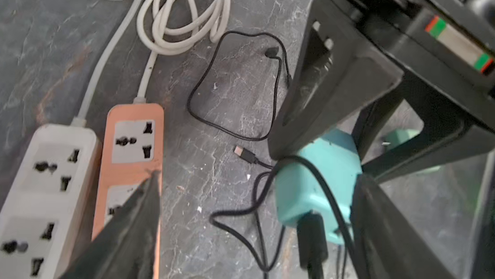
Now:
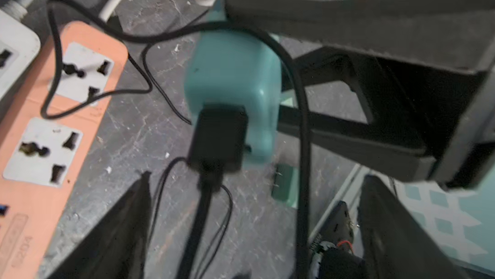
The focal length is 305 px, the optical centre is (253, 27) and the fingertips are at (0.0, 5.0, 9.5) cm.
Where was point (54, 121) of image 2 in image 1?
[125, 183]
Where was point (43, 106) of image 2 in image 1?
[113, 175]
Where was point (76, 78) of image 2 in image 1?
[130, 145]
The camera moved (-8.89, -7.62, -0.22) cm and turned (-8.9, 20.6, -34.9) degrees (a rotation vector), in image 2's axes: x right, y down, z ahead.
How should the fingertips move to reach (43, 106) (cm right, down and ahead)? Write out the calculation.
Match in image 1: (113, 175)
Lens distortion: small
Corrected for the turn = (113, 175) rotated by (8.9, -20.6, 34.9) degrees = (-109, -11)
Disparity in x = -109 - 43 = -152 px
Pixels from centre = -109 - 253 = -362 px
Depth = (focal length * move right - pixels from centre * move ahead) / disparity = (305 * (-8.89) - (-362) * (-0.22)) / (-152) = (-2711.45 - 79.64) / (-152) = -2791.09 / (-152) = 18.4 cm
Right of the camera: about -12.7 cm
Down from the camera: about 4.4 cm
Offset = (right, down, depth) - fingertips = (-12.7, 4.4, 18.4) - (0.0, 5.0, 9.5) = (-12.7, -0.6, 8.9) cm
Between the fingers? no
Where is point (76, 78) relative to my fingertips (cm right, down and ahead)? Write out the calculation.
Match in image 1: (130, 145)
Lens distortion: small
Corrected for the turn = (130, 145) rotated by (8.9, -20.6, 34.9) degrees = (-62, -30)
Disparity in x = -62 - 76 = -138 px
Pixels from centre = -62 - 253 = -315 px
Depth = (focal length * move right - pixels from centre * move ahead) / disparity = (305 * (-8.89) - (-315) * (-0.22)) / (-138) = (-2711.45 - 69.3) / (-138) = -2780.75 / (-138) = 20.2 cm
Right of the camera: about -11.8 cm
Down from the camera: about 3.1 cm
Offset = (right, down, depth) - fingertips = (-11.8, 3.1, 20.2) - (0.0, 5.0, 9.5) = (-11.8, -1.9, 10.7) cm
Between the fingers? no
